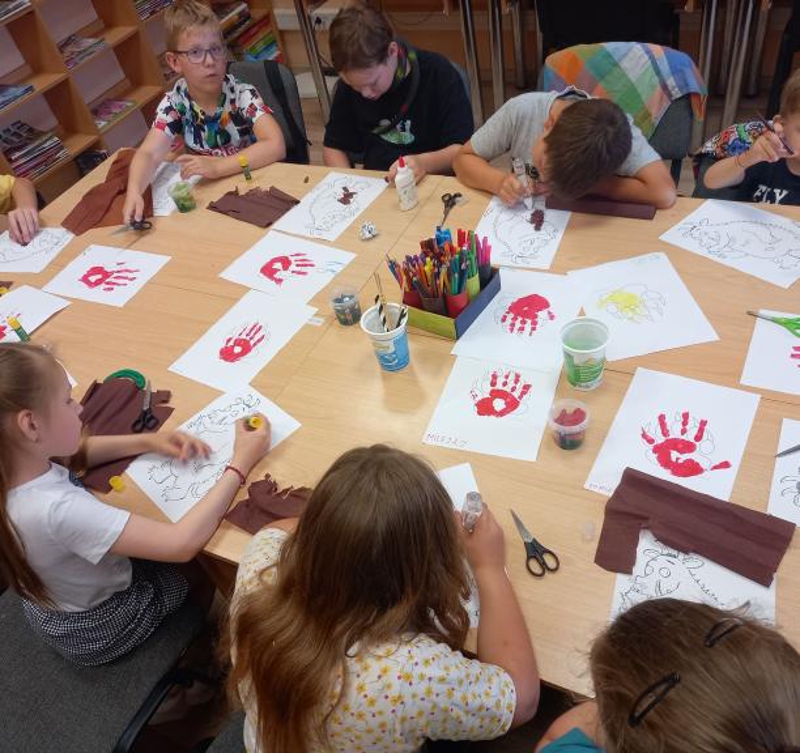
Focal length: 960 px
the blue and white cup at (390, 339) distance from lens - 1.63 meters
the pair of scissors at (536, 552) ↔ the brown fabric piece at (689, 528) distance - 0.22 meters
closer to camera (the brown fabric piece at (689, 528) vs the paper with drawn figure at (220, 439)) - the brown fabric piece
